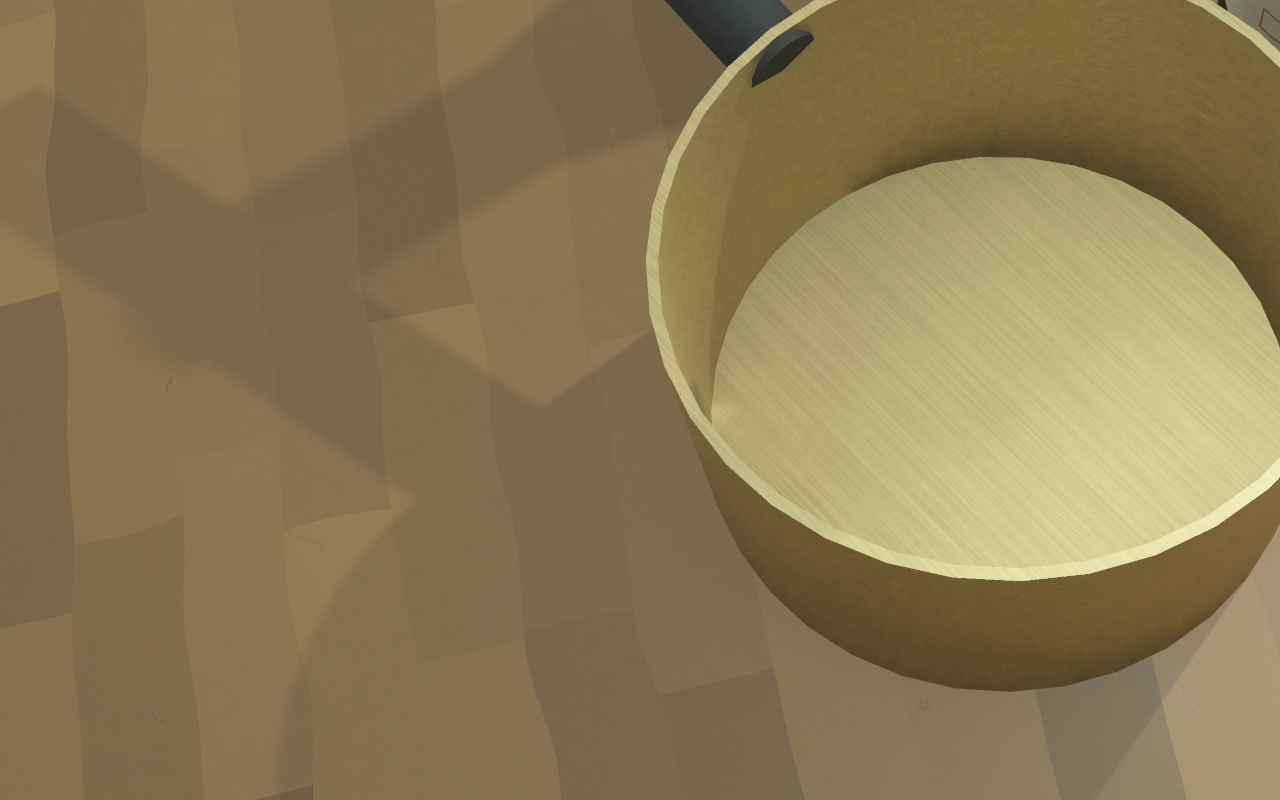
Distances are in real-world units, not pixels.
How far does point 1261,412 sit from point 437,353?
23.6 centimetres

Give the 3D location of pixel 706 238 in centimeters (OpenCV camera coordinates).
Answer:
(1.8, -4.3, 52.5)

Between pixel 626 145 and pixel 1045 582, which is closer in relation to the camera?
pixel 1045 582

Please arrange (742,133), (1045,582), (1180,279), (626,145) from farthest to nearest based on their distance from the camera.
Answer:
(626,145) → (1180,279) → (742,133) → (1045,582)

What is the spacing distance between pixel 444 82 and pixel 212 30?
0.085 m

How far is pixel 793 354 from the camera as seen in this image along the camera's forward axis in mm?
561

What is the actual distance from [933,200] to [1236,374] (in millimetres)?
100

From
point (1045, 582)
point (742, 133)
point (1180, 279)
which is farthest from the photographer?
point (1180, 279)

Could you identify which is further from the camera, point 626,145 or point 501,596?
point 626,145

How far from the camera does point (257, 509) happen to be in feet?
1.870

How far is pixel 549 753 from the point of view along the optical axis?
527mm

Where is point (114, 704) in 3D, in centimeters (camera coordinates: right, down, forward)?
(-14.8, 8.6, 55.1)

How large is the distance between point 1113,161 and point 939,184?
5.0 cm

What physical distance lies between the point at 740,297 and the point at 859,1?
0.101m

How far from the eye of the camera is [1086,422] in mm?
539

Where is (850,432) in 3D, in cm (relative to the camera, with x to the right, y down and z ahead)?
(5.9, 0.9, 54.8)

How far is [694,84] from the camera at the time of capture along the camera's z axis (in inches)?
23.99

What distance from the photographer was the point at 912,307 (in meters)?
0.562

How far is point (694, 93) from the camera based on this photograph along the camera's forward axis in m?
0.608

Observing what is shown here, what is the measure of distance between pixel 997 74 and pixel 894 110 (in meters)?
0.030

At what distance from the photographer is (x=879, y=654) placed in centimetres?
51.1

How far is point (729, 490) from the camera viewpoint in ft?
1.562
